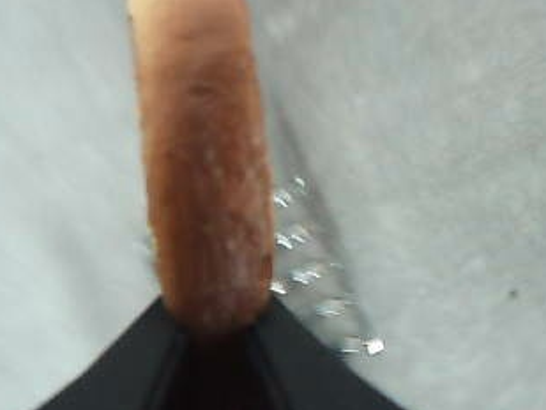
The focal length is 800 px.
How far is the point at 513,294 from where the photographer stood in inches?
15.31

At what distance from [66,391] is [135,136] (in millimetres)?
330

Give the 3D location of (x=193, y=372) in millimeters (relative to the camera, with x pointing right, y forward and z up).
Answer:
(-11, 114, -23)

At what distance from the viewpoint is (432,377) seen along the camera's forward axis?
1.286ft

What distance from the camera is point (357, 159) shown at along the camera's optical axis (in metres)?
0.399

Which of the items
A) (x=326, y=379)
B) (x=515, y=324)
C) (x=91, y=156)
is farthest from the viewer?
(x=91, y=156)

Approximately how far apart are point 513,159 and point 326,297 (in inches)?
4.37

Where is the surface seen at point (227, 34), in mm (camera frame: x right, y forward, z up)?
(-6, 108, 23)

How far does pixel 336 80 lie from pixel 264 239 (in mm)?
300

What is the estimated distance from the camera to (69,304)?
1.360ft

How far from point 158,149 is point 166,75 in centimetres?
1.0

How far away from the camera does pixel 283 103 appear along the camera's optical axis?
0.405 m

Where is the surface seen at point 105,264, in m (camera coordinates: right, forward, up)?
(-0.087, 0.413, -0.031)

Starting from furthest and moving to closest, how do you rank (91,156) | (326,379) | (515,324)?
(91,156)
(515,324)
(326,379)

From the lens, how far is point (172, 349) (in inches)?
4.30

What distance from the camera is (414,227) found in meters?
0.395

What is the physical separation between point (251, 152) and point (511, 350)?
1.019 ft

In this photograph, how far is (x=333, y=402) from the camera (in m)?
0.096

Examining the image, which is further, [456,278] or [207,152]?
[456,278]

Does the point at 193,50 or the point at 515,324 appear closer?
the point at 193,50

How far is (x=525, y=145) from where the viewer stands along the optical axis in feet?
1.278

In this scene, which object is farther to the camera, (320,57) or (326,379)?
(320,57)

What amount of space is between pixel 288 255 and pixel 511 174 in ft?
0.370
